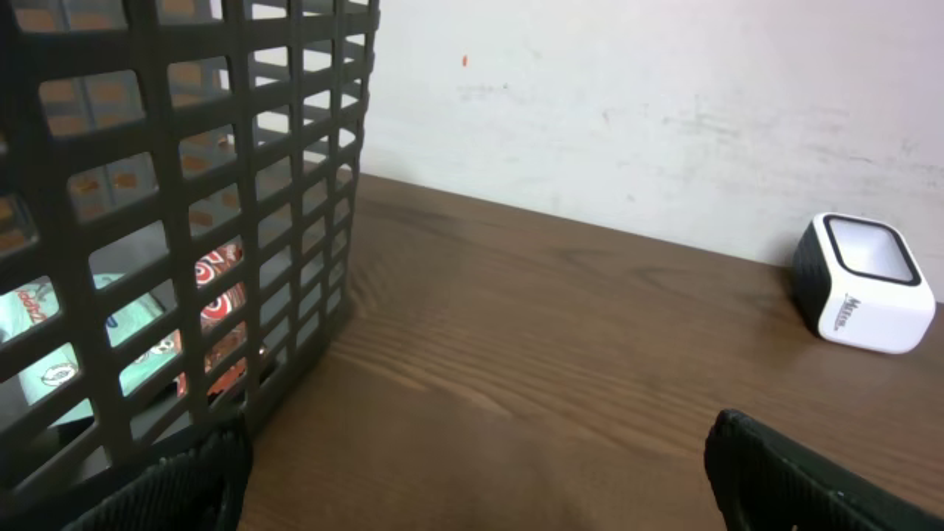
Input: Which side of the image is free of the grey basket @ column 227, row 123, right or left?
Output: Right
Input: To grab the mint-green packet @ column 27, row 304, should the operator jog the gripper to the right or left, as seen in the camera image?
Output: Left
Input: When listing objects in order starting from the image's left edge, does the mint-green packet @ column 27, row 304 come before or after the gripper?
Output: Before
